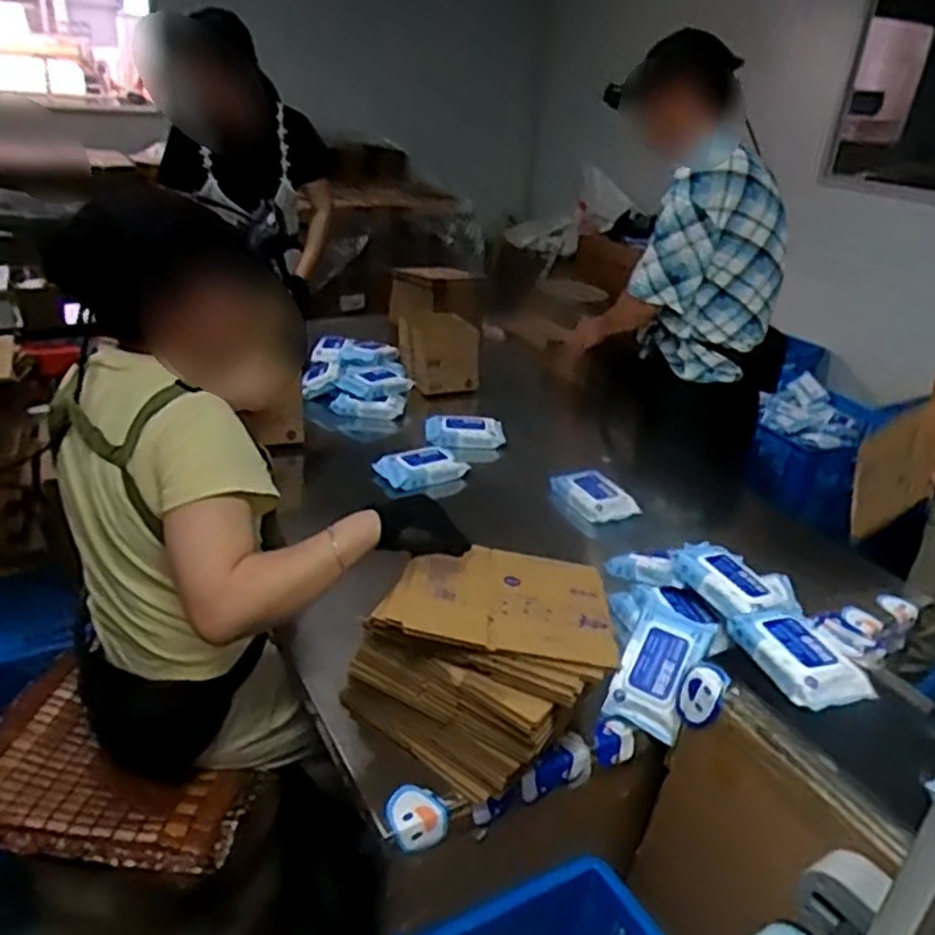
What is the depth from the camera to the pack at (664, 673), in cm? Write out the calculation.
Opposite edges: (677, 614), (634, 726)
Physical size across the line of sight: about 17.0 cm
Size in pixels = sqrt((677 - 634)^2 + (726 - 614)^2) = 120 px
Focal length: about 770 px
Distance = focal length * physical size / size in pixels = 770 * 17.0 / 120 = 109.1 cm
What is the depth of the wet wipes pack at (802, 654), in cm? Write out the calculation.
Opposite edges: (728, 623), (876, 696)
Physical size across the line of sight: about 22.1 cm
Size in pixels = sqrt((876 - 728)^2 + (696 - 623)^2) = 165 px
Distance = focal length * physical size / size in pixels = 770 * 22.1 / 165 = 103.1 cm
